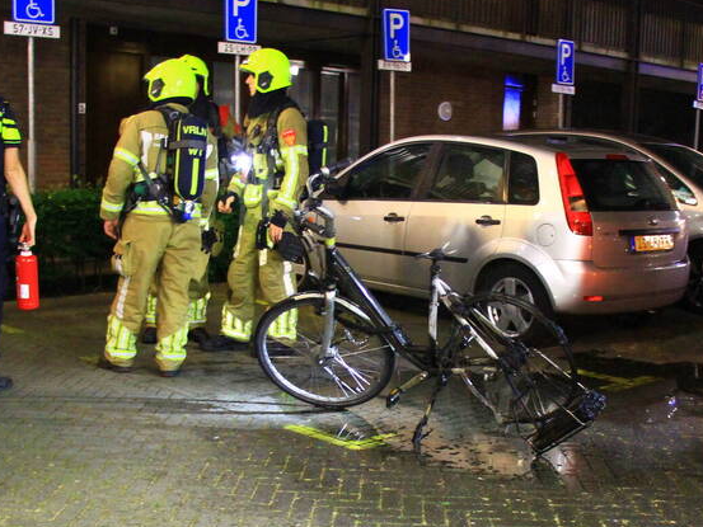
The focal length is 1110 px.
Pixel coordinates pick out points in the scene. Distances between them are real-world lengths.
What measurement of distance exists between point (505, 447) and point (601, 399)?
0.62 metres

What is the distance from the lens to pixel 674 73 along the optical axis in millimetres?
21259

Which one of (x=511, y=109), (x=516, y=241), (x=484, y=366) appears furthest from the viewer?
(x=511, y=109)

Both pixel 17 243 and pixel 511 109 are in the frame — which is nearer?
pixel 17 243

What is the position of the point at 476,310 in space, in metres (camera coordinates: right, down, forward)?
(0.67, 0.25, 5.96)

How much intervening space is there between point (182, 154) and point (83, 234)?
12.9 feet

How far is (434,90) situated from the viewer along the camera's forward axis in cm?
1960

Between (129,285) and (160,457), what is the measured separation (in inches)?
71.2

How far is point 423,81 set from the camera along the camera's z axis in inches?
763

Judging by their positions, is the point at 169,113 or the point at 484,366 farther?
the point at 169,113

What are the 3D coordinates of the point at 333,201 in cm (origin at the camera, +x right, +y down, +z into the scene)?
(-16, -55, 998)

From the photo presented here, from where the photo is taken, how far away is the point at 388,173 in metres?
9.70

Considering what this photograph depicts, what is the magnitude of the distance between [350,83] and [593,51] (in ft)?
14.0

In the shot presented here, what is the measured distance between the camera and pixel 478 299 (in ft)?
19.6

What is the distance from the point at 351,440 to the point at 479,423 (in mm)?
861

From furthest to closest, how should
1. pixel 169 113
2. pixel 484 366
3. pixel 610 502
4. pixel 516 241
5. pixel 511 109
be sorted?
pixel 511 109 > pixel 516 241 > pixel 169 113 > pixel 484 366 > pixel 610 502

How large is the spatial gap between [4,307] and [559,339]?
5.61m

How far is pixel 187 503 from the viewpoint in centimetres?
479

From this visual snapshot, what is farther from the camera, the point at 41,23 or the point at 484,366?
the point at 41,23

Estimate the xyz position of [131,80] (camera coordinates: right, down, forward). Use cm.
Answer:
(-302, -251, 1544)

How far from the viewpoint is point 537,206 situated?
8.47m

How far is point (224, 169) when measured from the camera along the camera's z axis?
296 inches

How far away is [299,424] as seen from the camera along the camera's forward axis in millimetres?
6190
